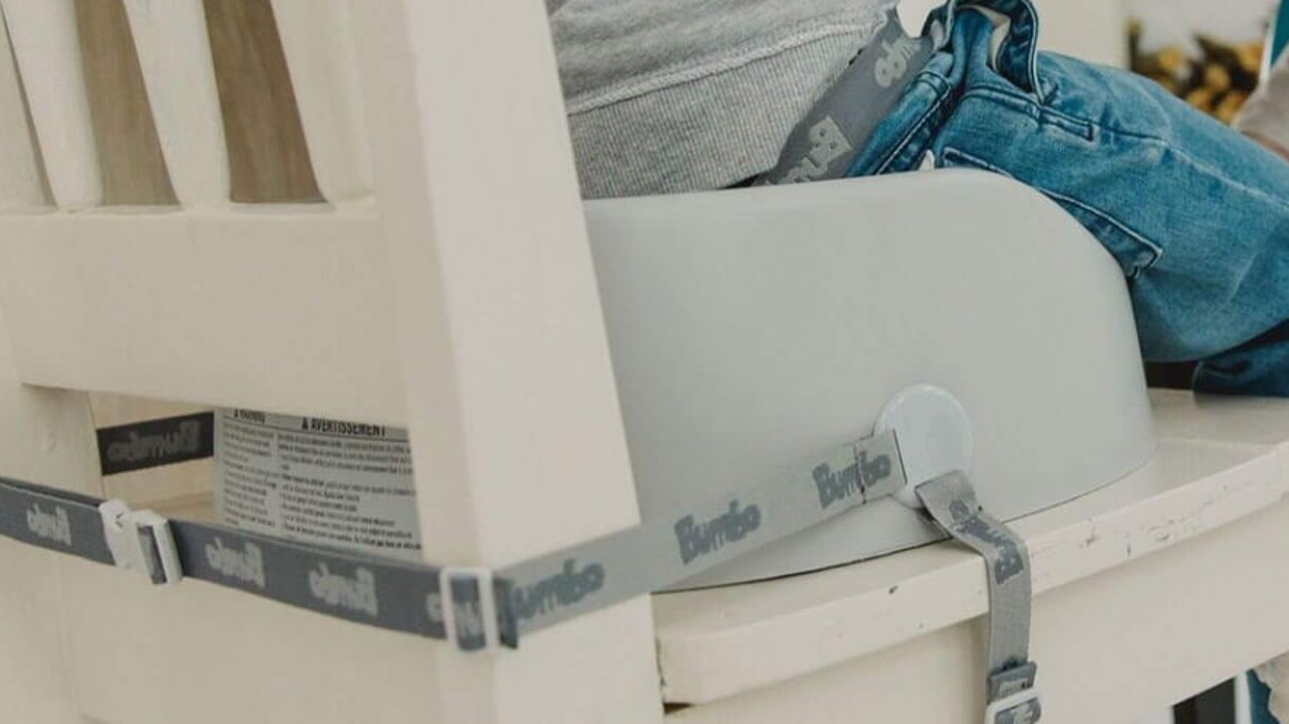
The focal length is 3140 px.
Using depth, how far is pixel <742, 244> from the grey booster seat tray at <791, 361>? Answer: 0.05 m
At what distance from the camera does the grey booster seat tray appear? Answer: 1.23 m
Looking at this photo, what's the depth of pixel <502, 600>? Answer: 1.13 m
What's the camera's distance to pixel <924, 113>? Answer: 1.37 m
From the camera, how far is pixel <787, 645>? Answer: 1.19 m
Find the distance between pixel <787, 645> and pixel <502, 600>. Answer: 0.12 m
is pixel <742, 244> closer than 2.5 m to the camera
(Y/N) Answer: Y
